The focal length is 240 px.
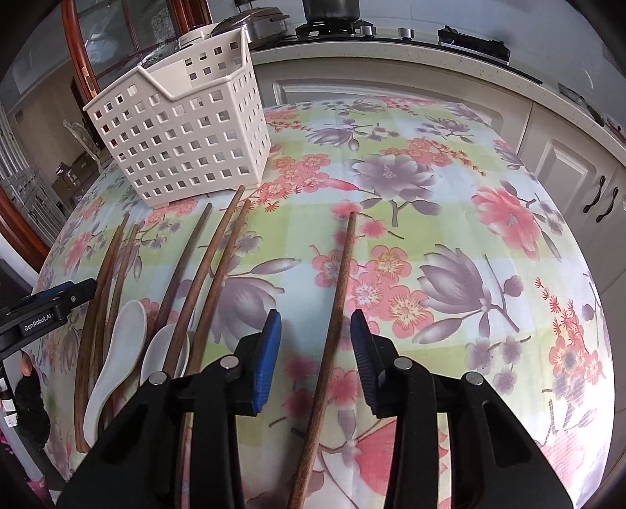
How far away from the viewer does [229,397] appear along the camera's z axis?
6.4 centimetres

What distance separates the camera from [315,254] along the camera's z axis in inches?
6.39

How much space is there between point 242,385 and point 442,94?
59.8cm

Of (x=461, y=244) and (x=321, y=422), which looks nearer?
(x=321, y=422)

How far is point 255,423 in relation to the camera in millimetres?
105

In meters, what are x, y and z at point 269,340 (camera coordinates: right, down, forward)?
(-0.019, 0.034, 0.096)

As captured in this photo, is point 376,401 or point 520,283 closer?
point 376,401

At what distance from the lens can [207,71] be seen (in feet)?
0.56

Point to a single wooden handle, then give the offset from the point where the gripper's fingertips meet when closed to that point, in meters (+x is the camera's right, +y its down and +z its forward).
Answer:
(336,298), offset (0.012, -0.013, 0.010)

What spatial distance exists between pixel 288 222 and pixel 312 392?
4.79 inches

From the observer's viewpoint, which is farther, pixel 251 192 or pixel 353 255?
pixel 251 192

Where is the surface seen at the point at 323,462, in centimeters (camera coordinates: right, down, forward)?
(0.5, 10.2, 8.9)

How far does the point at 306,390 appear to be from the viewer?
11.3cm

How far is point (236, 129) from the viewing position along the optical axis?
6.35 inches

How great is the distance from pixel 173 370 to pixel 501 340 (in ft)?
0.64

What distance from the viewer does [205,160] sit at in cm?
18.4

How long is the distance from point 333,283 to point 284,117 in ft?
0.95

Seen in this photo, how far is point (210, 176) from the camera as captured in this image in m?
0.20
